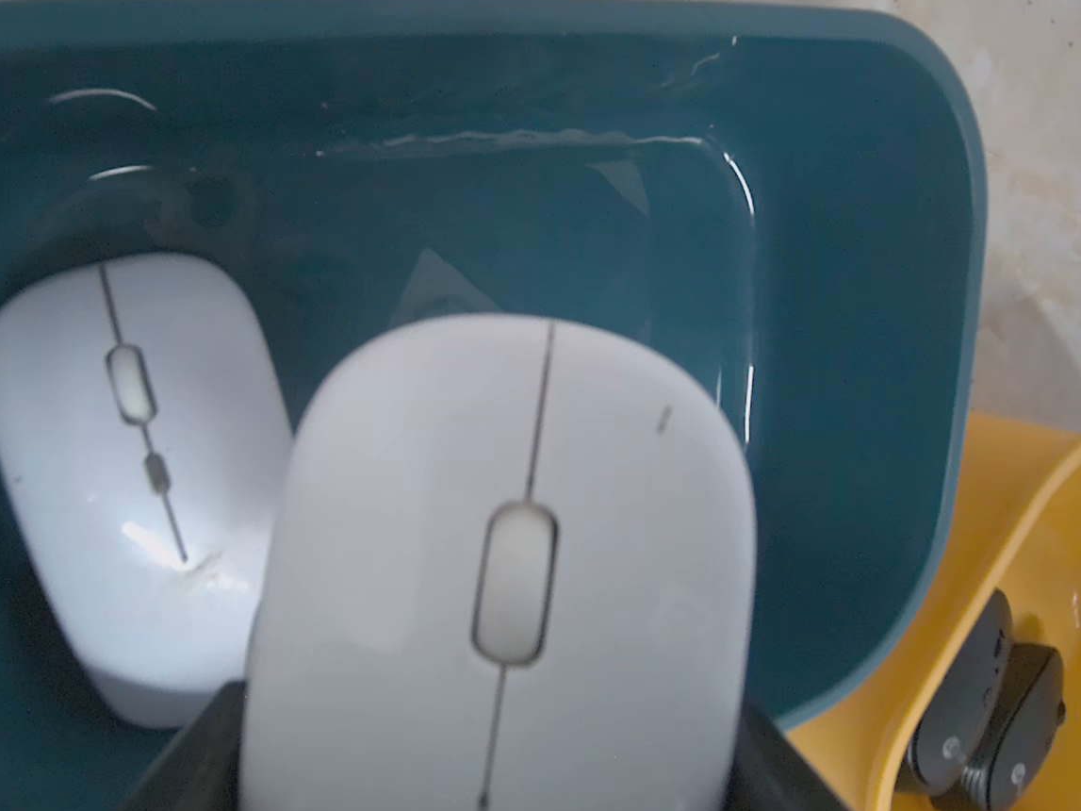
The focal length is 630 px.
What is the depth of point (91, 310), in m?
0.134
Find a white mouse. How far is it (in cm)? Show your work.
Location: (499, 637)
Endpoints: (265, 582), (749, 621)
Size in pixels = √((749 − 265)² + (621 − 582)²) = 486 px
Real size ≈ 5.5 cm
Depth = focal length × real size / size in pixels = 630 × 5.5 / 486 = 7.1 cm
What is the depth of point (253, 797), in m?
0.071
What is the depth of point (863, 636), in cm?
16.6
